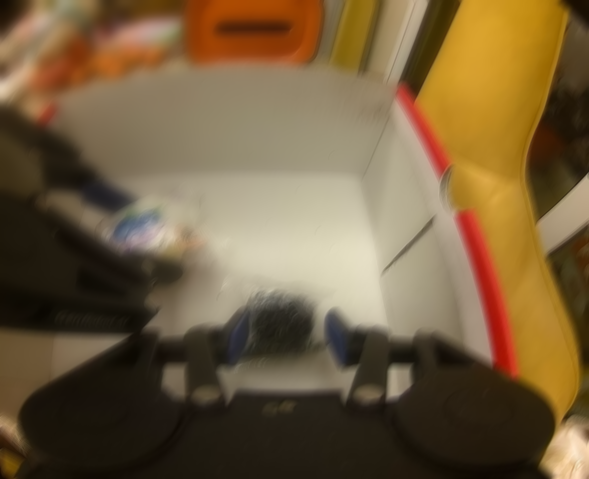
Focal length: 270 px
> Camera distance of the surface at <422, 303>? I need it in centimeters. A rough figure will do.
15 cm
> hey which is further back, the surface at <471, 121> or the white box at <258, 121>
the surface at <471, 121>
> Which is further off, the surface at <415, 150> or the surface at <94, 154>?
the surface at <94, 154>
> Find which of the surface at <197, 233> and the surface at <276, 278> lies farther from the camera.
the surface at <276, 278>
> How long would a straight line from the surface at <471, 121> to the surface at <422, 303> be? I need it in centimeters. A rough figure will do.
25 cm
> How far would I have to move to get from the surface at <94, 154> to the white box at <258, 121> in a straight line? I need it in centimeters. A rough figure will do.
15 cm
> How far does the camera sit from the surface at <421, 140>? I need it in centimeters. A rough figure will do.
14 cm
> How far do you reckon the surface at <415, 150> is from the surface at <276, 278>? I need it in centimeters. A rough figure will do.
13 cm
